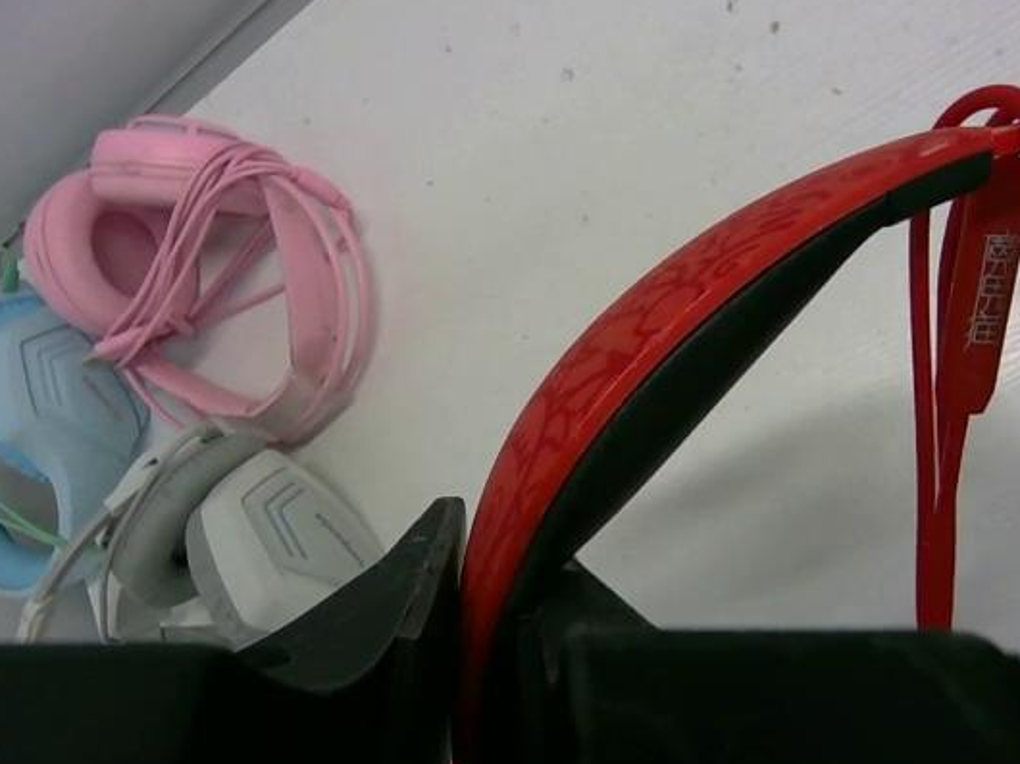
Question: After rotating this photo by 180 degrees, is the red tag at column 995, row 218 to the right or left of the pink headphones?
Answer: Left

Question: Turn the picture a quarter turn clockwise: would the pink headphones be above or below the red tag at column 995, row 218?
Answer: Above

Question: A shout from the camera bounces off each object. Which of the pink headphones or the red tag at column 995, row 218 sends its echo back quicker?
Answer: The red tag

